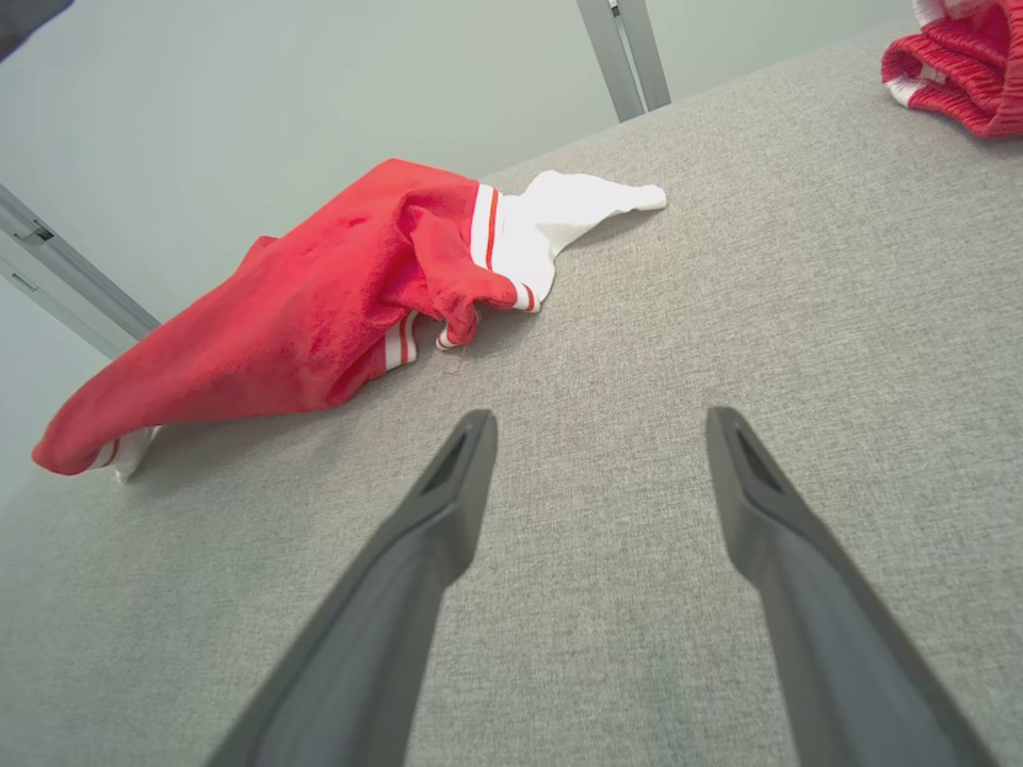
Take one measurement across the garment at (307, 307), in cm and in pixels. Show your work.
Actual size ~ 32.9 cm
Edge pixels: (47, 429), (592, 175)
Size in the image = sqrt((592 - 47)**2 + (429 - 175)**2) = 601 px
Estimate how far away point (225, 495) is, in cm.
28.2
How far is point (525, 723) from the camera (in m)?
0.163
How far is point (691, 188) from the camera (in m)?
0.294
